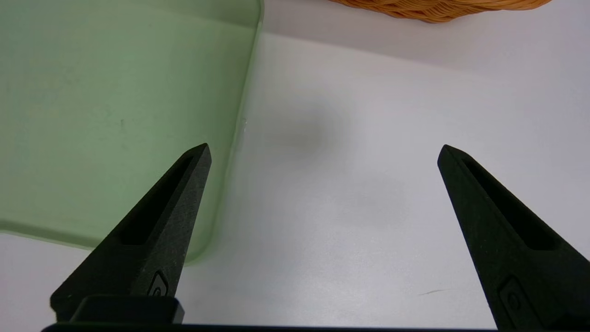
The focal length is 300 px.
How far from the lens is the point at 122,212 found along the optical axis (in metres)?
0.27

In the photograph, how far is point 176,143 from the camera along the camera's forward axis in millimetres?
272

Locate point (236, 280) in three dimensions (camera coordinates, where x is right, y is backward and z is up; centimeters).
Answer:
(-5.4, -26.5, -10.0)

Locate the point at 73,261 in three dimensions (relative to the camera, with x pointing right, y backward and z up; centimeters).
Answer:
(-20.1, -26.5, -8.3)

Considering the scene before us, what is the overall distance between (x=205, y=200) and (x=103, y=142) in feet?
0.36

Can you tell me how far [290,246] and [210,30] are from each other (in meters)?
0.21

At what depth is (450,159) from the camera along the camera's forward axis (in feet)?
0.35

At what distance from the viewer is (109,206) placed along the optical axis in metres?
0.27

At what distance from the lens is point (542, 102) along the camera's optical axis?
0.28 metres

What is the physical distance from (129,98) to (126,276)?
25.8cm

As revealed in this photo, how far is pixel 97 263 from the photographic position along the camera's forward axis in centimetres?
6.6

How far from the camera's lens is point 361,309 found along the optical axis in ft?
0.87

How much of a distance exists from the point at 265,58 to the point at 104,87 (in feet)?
0.50

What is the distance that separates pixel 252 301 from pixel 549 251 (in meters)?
0.24

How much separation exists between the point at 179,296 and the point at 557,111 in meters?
0.39

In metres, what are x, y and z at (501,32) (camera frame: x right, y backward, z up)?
(0.199, -0.289, 0.132)

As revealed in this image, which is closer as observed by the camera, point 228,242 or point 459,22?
point 228,242

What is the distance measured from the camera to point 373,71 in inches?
11.14

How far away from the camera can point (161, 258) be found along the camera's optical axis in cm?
7.6
